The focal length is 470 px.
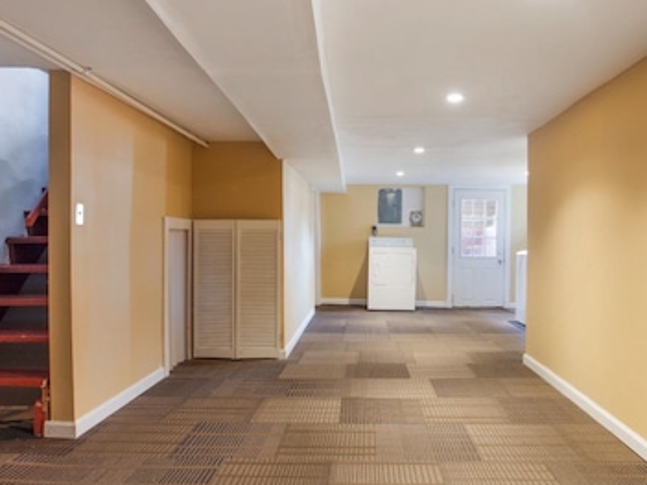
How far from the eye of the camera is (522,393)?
3.52 m

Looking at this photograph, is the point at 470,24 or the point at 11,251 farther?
the point at 11,251

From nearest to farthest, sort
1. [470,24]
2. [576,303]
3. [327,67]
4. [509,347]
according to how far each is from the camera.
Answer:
1. [470,24]
2. [327,67]
3. [576,303]
4. [509,347]

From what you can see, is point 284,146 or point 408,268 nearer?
point 284,146

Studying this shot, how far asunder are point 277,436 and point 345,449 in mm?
462

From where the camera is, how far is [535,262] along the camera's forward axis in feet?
13.9

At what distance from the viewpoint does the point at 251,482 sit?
235cm

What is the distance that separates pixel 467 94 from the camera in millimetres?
3213

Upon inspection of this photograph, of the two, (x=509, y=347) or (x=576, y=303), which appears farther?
(x=509, y=347)

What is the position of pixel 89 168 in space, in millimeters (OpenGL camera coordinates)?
(-1474, 468, -3144)

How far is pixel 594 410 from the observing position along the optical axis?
2941 mm

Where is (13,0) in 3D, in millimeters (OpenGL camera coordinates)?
(-1276, 1006, -2090)

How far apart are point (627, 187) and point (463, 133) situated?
191 cm

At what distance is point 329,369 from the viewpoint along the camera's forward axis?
434 cm

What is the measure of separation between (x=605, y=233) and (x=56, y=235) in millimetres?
3447

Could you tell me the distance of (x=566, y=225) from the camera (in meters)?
3.53

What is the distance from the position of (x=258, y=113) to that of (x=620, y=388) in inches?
115

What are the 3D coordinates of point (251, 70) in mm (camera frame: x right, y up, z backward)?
(-362, 900, -2515)

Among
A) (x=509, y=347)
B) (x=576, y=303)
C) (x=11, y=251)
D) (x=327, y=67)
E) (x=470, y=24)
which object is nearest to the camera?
(x=470, y=24)

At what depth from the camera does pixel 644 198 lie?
2473 mm

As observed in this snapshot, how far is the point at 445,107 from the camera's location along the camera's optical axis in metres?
3.52

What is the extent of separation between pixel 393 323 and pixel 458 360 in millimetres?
2167

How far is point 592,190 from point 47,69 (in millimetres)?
3549
